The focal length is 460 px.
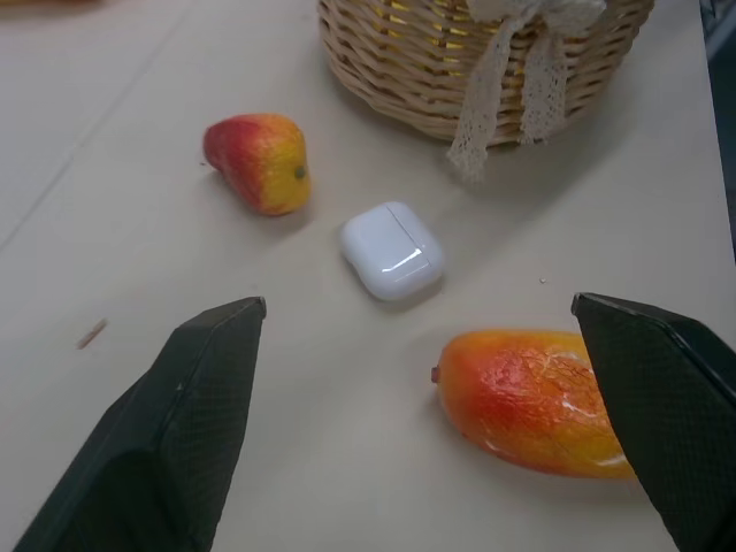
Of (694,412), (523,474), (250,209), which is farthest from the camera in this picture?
(250,209)

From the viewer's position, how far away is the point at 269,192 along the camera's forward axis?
0.784ft

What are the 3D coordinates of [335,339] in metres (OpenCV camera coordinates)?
(-0.015, 0.029, 0.213)

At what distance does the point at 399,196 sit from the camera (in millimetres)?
252

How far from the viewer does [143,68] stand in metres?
0.321

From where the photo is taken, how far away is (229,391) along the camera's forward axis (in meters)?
0.077

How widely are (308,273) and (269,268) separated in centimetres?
2.1

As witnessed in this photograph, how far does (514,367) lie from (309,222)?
130 millimetres

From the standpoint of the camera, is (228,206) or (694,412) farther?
(228,206)

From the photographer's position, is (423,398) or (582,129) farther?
(582,129)

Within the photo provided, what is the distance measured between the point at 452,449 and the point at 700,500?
12.6 centimetres

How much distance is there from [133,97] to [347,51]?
152mm

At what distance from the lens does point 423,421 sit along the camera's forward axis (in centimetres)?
19.0

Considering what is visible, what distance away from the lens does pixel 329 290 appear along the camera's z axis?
226mm

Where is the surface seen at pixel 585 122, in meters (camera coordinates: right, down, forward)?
(0.132, -0.094, 0.273)

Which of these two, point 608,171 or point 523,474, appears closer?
point 523,474

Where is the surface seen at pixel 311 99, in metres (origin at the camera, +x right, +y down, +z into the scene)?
(-0.036, -0.113, 0.289)

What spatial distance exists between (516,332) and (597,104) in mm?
181

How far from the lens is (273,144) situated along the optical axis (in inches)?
9.22

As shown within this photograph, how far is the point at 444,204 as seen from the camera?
0.248m

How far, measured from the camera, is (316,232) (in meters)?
0.242

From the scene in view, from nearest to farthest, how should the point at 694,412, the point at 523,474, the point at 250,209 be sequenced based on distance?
the point at 694,412 < the point at 523,474 < the point at 250,209

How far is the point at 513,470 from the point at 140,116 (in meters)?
0.299
